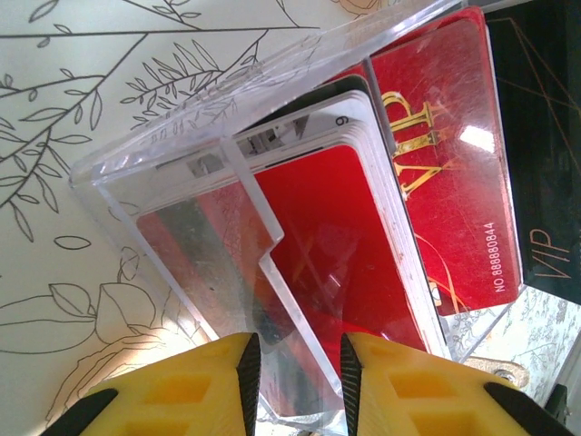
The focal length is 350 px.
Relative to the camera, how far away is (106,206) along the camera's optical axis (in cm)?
8.8

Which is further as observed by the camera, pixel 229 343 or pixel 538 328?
pixel 538 328

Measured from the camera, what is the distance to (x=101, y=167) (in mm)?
84

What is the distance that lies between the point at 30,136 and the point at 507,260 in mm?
128

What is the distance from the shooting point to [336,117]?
0.230 ft

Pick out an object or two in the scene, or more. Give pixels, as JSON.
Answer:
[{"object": "black VIP card", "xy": [545, 136]}, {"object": "clear plastic case", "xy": [182, 183]}]

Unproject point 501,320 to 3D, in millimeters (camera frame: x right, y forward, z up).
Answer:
(173, 292, -85)

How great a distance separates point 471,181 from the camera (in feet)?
0.30

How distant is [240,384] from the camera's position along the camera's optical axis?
2.71 inches

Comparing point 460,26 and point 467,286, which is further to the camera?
point 467,286

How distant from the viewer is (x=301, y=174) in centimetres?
7.3

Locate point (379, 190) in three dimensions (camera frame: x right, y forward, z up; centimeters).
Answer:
(1.8, 7.3, 0.6)

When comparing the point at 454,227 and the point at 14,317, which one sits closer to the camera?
the point at 14,317

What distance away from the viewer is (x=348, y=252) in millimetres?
81

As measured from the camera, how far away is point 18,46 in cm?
7.4

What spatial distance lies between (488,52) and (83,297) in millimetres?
110

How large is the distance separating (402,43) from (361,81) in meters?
0.01
